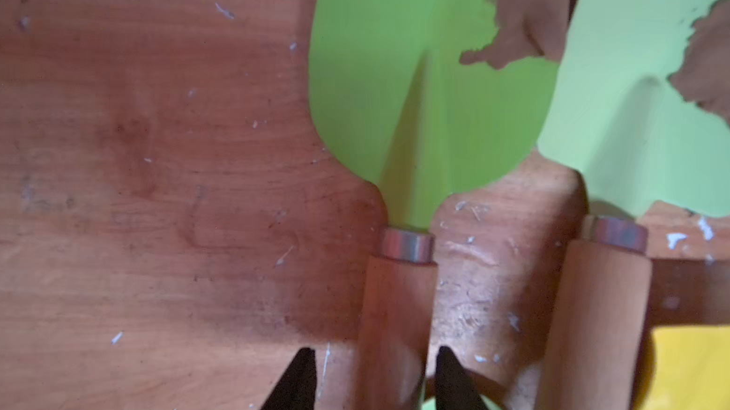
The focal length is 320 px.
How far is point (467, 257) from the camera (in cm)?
11.0
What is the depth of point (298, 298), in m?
0.111
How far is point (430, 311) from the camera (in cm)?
9.2
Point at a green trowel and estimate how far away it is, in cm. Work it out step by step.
Pixel: (647, 147)
Edge pixels: (540, 150), (729, 213)
Size in the image = sqrt((729 - 540)**2 + (213 - 150)**2) = 199 px
True size ~ 6.9 cm
Depth = focal length * true size / size in the image = 320 * 6.9 / 199 = 11.1 cm
